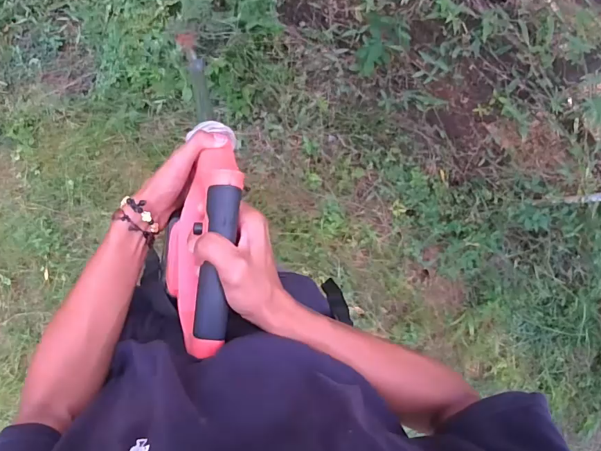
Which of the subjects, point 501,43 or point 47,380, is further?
point 501,43

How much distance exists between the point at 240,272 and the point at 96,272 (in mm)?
154

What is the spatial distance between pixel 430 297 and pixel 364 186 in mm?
448

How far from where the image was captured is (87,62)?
119.1cm

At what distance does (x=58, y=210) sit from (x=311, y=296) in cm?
97.7

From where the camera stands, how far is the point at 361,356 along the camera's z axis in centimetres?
37.4

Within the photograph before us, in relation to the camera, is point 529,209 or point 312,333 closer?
point 312,333

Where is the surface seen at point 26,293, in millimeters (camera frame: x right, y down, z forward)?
(-890, 226, 1172)

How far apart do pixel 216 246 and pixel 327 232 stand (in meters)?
1.042

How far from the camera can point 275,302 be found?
0.365 meters

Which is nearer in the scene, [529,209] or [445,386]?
[445,386]

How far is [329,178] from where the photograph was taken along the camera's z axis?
53.67 inches

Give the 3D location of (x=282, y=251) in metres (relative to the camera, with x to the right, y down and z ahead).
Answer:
(-0.057, 0.083, 1.349)

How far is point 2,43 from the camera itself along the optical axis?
3.624 ft

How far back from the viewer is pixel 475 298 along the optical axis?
4.608 ft

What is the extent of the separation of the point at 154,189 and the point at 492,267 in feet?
4.349

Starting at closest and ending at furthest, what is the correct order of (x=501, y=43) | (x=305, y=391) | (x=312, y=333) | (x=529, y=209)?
1. (x=305, y=391)
2. (x=312, y=333)
3. (x=501, y=43)
4. (x=529, y=209)

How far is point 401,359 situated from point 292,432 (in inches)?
7.01

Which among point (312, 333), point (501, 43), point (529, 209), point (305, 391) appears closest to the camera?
point (305, 391)

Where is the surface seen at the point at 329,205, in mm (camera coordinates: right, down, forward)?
(92, -64, 1344)

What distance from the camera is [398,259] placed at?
1.376 meters

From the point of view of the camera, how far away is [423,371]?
37.9 centimetres

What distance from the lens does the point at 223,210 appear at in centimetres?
35.2
